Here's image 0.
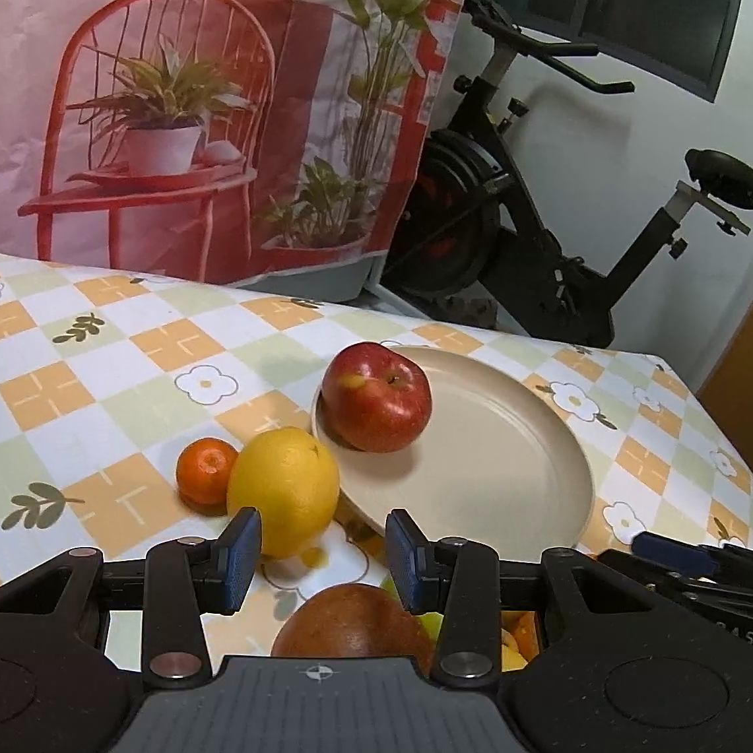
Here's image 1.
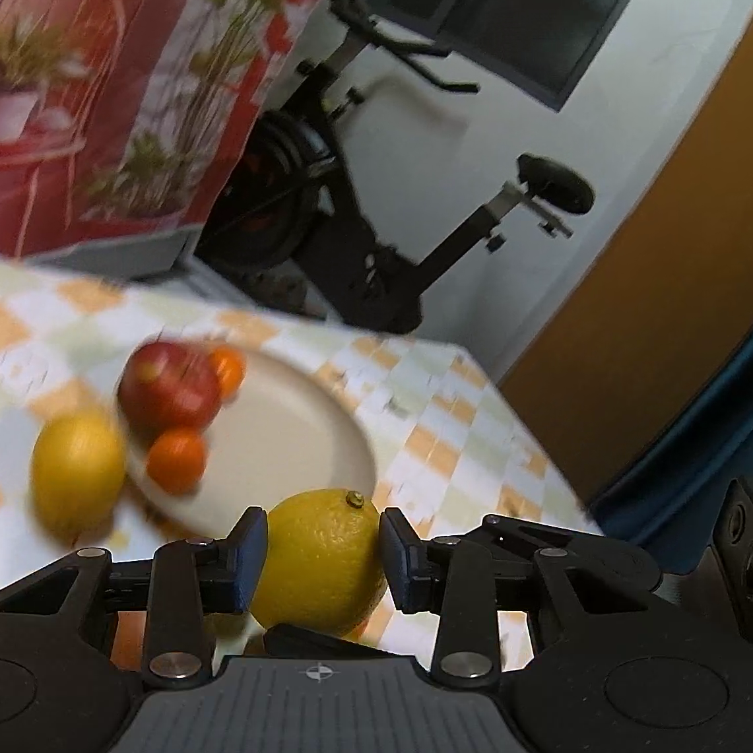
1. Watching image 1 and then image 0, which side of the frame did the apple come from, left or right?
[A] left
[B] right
A
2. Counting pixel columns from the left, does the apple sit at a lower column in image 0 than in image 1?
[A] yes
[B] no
B
